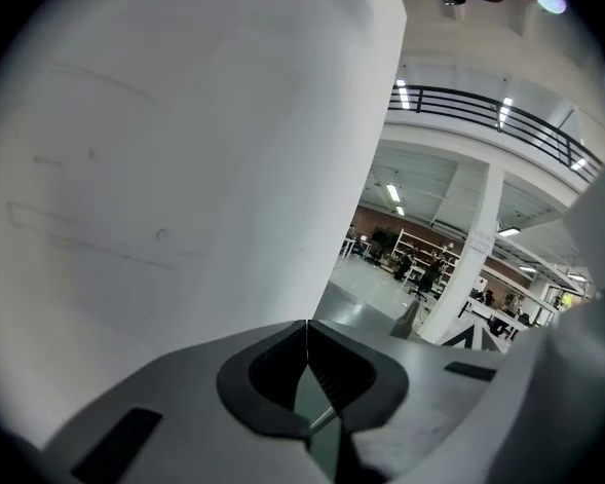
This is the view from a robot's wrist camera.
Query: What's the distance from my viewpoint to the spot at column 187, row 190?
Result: 124 millimeters
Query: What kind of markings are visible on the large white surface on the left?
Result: Faint, thin grey lines and scuffs
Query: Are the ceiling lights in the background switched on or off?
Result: Switched on
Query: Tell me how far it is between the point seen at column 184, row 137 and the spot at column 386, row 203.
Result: 4780 millimeters
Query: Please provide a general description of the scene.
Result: A wide-angle view shows a gripper with black fingers at the bottom, facing a large, plain white surface that fills much of the left side. On the right, a spacious indoor work area is visible, with office chairs, shelving, a white pillar and an upper level bordered by a dark railing.
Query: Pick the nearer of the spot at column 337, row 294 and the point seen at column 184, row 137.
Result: the point seen at column 184, row 137
